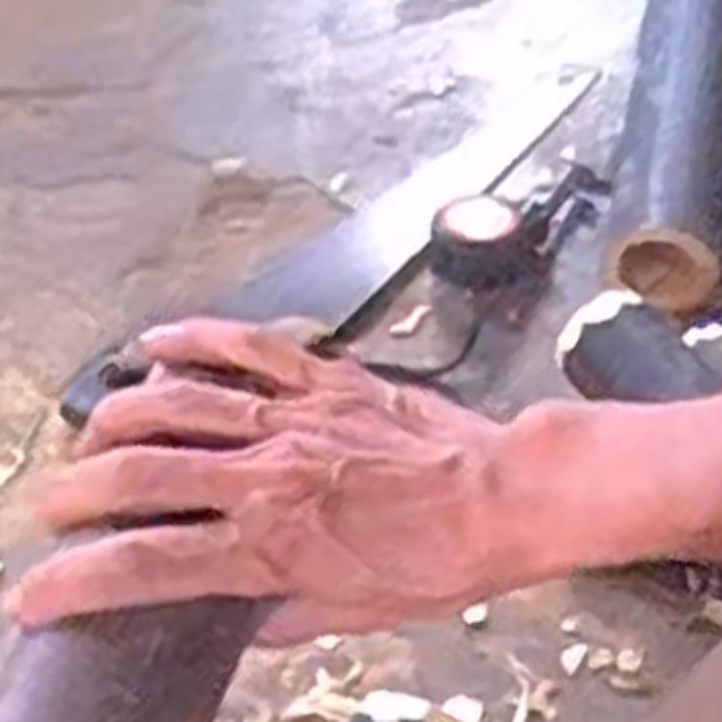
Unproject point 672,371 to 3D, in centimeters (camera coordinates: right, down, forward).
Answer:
(18.9, 0.6, 86.4)

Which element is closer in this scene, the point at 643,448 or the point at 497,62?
the point at 643,448

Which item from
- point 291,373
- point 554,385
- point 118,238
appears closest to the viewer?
point 291,373

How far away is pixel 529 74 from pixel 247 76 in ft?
0.806

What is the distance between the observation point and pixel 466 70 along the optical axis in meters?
1.215

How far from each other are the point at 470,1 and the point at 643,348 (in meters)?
0.533

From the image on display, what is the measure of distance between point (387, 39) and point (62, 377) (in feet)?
1.463

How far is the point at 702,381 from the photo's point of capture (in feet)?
2.844

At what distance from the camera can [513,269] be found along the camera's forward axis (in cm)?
100.4

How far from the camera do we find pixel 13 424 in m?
0.984

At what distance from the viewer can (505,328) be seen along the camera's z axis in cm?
99.3

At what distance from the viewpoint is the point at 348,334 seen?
1023 millimetres

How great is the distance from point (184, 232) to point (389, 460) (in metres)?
0.699

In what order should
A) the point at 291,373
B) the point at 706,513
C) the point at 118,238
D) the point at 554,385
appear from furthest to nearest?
the point at 118,238, the point at 554,385, the point at 291,373, the point at 706,513

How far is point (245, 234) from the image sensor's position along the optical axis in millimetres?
1128

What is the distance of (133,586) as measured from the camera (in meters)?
0.443

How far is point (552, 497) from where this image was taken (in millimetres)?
439

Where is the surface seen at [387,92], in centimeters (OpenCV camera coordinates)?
(2.4, -22.6, 122.7)

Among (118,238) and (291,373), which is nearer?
(291,373)

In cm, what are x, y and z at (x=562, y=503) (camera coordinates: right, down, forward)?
(6.1, 4.4, 43.7)

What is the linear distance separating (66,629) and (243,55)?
2.967 feet

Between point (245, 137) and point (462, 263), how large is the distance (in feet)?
0.936

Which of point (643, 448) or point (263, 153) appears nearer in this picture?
point (643, 448)
